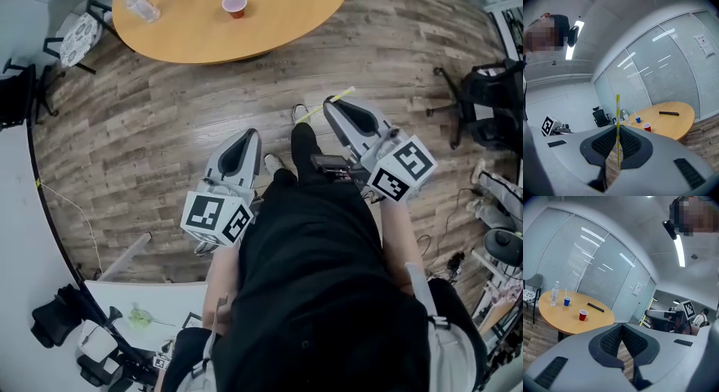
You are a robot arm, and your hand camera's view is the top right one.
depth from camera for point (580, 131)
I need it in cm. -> 197.2
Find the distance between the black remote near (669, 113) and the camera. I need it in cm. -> 54.8
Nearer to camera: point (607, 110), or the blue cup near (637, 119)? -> blue cup near (637, 119)
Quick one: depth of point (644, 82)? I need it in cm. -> 130.7
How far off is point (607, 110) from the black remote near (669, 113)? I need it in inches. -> 94.2
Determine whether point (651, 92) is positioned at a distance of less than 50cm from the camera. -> No
